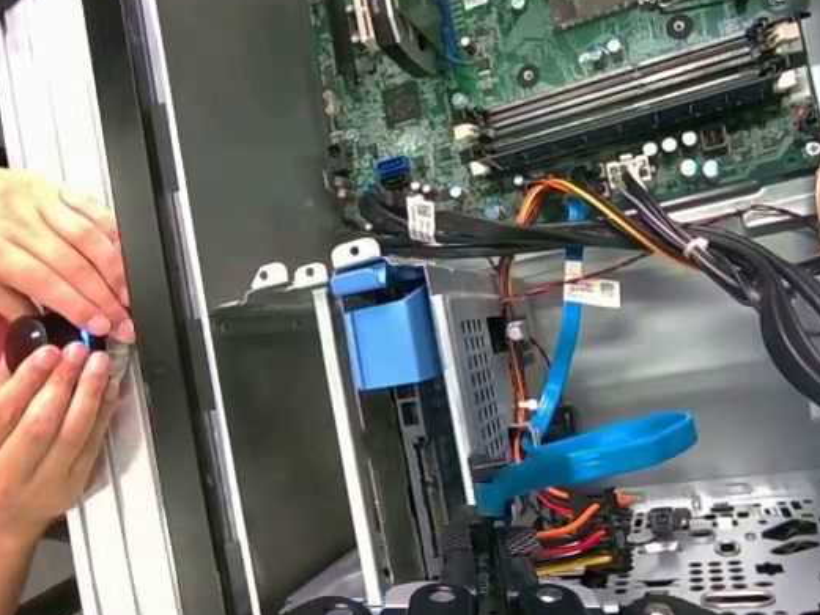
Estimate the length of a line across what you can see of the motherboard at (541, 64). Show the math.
Real size ~ 25.0 cm
Opposite edges: (321, 80), (803, 47)
Size in the image = sqrt((803 - 321)**2 + (80 - 47)**2) = 483 px
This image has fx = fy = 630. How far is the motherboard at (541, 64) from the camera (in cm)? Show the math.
Depth = focal length * real size / size in the image = 630 * 25.0 / 483 = 32.6 cm
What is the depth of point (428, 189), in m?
0.33
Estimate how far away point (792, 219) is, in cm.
29.0
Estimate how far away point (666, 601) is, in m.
0.11
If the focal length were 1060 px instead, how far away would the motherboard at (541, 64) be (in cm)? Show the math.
Depth = focal length * real size / size in the image = 1060 * 25.0 / 483 = 54.9 cm
